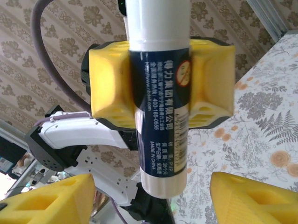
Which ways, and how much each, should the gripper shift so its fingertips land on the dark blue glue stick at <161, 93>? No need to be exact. Right by 0 inches, up by 2 inches, back by 0 inches.
